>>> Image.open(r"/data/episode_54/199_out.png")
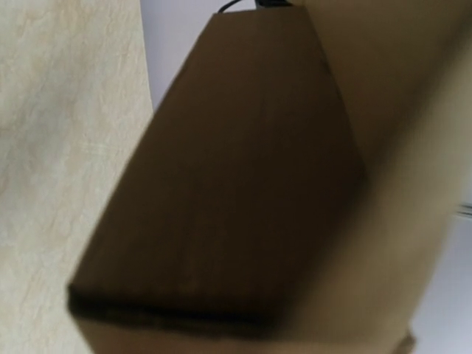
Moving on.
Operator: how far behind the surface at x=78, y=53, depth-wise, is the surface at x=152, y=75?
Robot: 370mm.
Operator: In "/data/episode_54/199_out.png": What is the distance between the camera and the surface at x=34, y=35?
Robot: 360mm.
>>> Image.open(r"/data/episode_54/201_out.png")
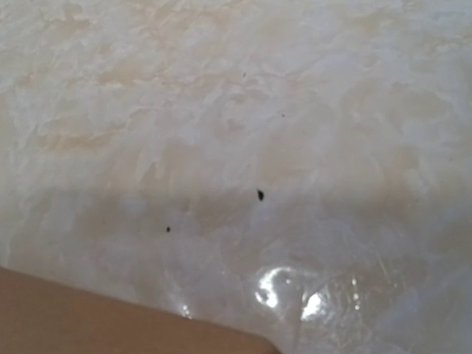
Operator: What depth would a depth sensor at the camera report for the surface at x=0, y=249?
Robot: 278mm.
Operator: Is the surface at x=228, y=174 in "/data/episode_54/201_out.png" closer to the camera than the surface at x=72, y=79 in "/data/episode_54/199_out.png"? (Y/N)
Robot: Y.
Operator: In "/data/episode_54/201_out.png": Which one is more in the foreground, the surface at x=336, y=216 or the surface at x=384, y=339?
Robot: The surface at x=384, y=339.
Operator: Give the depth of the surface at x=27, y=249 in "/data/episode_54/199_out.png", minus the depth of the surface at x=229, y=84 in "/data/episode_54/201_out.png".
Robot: 145mm.
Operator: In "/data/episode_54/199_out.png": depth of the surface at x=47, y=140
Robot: 429mm.
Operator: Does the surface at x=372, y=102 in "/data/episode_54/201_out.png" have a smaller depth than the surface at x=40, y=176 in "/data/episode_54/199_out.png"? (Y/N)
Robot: Y.
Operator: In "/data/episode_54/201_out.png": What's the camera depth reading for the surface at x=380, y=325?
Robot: 191mm.
